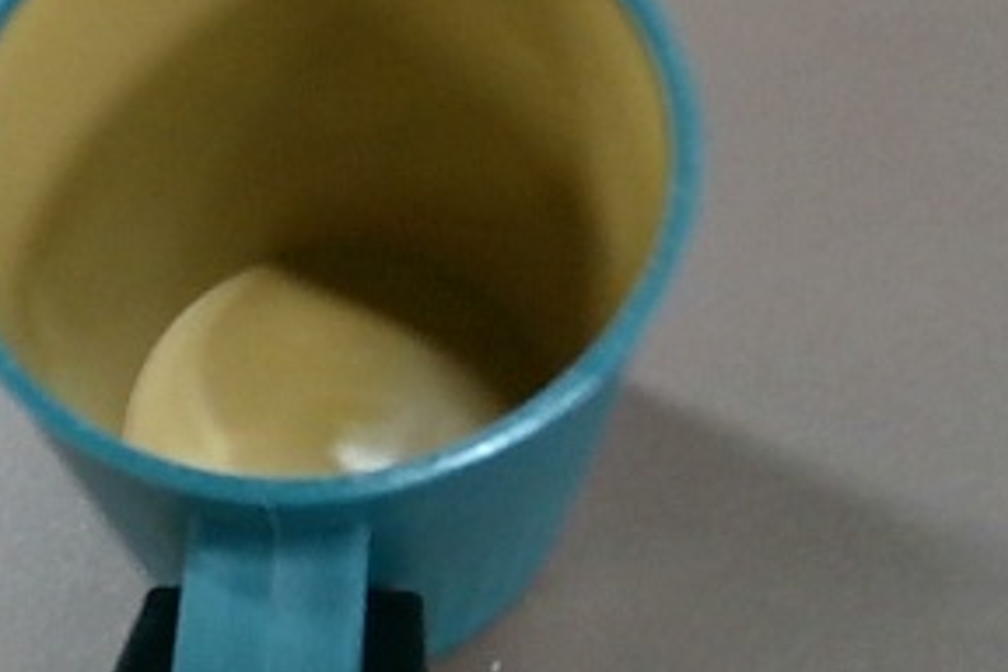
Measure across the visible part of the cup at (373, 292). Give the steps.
True span ≈ 7.0 cm
Edges: (52, 442), (693, 144)
Apparent span = √((693 − 52)² + (442 − 144)²) = 707 px
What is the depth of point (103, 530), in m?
0.24
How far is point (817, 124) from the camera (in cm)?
25.1
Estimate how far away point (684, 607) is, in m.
0.20
